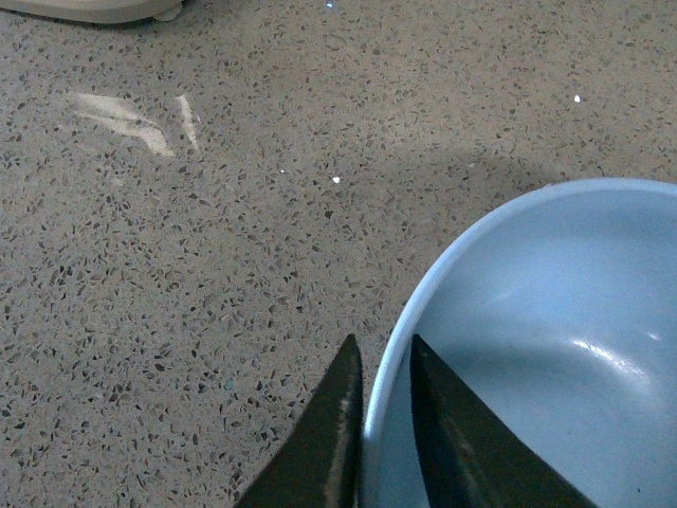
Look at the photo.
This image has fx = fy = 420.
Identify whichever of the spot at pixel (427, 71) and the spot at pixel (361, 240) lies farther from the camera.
For the spot at pixel (427, 71) versus the spot at pixel (361, 240), the deeper object is the spot at pixel (427, 71).
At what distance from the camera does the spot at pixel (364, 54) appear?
The spot at pixel (364, 54) has a depth from the camera of 18.1 cm.
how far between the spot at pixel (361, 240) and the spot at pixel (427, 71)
Taking depth into account, the spot at pixel (361, 240) and the spot at pixel (427, 71) are 8.4 cm apart.
